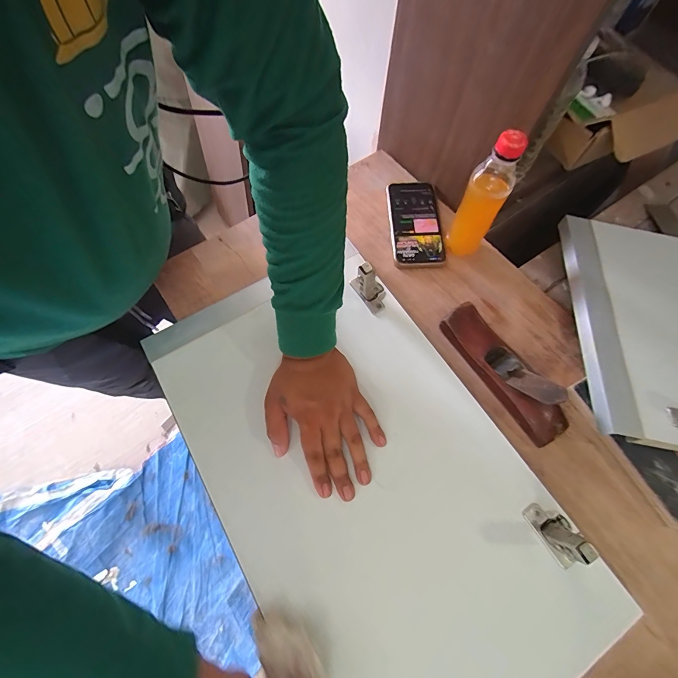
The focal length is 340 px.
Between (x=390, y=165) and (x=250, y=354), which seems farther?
(x=390, y=165)

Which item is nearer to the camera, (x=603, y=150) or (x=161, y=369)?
(x=161, y=369)

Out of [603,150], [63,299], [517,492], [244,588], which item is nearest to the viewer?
[63,299]

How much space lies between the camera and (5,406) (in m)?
1.032

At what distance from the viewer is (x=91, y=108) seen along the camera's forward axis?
193mm

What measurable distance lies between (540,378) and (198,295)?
0.461m

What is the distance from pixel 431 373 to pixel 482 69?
35.8cm

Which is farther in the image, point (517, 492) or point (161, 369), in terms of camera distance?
point (161, 369)

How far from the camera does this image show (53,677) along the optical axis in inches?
8.51

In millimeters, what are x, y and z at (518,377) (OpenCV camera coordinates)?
(219, 47, 415)

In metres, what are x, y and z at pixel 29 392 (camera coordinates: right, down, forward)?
(-0.990, 0.170, 1.083)

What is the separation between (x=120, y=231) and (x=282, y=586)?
1.180 ft

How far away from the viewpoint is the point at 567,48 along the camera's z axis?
308mm

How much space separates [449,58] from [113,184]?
419 mm

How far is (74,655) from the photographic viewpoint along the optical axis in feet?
0.741

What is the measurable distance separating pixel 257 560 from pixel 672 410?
0.473 meters

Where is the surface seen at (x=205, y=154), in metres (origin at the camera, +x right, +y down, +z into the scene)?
(-0.460, -0.637, 1.173)

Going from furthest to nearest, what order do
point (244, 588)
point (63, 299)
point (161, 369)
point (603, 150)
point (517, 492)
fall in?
point (244, 588)
point (603, 150)
point (161, 369)
point (517, 492)
point (63, 299)

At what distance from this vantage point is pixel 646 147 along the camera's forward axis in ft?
1.698

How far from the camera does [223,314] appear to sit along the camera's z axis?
461 mm

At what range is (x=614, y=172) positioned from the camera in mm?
503

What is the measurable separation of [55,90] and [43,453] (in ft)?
4.014

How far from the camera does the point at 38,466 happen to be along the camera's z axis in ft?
3.252
